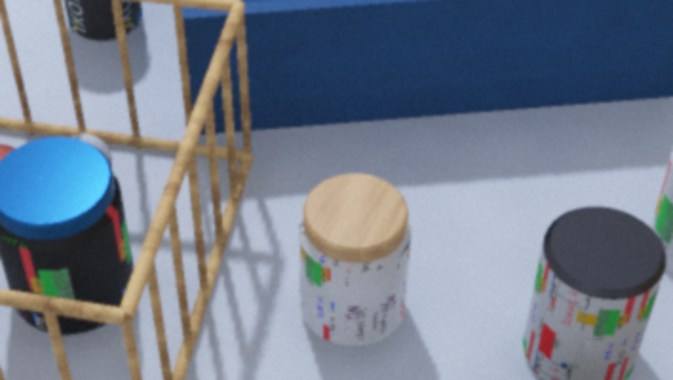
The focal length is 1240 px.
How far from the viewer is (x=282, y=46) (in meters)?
0.930

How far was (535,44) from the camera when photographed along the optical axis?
3.151 feet

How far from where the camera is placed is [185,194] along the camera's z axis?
0.942 meters

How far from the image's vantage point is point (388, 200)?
2.627ft

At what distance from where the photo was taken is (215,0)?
851 millimetres

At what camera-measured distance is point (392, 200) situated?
2.627ft

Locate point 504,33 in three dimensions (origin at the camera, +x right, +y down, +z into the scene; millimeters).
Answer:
(127, -119, 948)

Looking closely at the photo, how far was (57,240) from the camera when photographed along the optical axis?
2.554 ft

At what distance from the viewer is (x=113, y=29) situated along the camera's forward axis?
41.38 inches

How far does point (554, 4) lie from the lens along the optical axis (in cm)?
93.3
